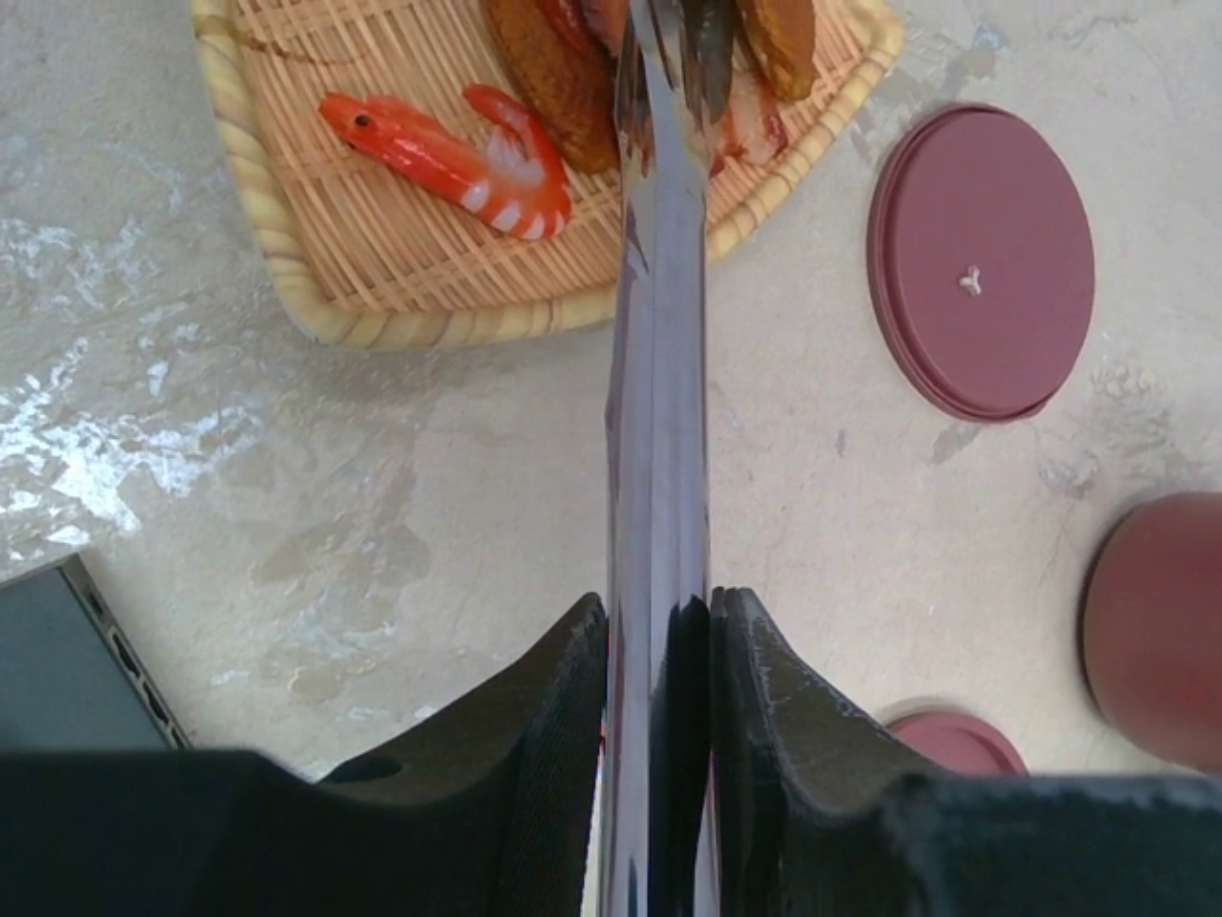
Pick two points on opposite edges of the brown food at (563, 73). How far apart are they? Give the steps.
Physical size ~ 2.8 cm
Opposite edges: (524, 100), (597, 51)
Size in the image = sqrt((597 - 524)**2 + (100 - 51)**2) = 88 px
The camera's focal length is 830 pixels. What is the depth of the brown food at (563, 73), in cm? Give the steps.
Depth = focal length * physical size / size in the image = 830 * 2.8 / 88 = 26.4 cm
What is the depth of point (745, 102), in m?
0.280
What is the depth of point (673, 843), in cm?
12.4
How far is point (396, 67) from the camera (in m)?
0.240
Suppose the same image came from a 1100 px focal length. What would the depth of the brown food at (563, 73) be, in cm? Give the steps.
Depth = focal length * physical size / size in the image = 1100 * 2.8 / 88 = 35.0 cm
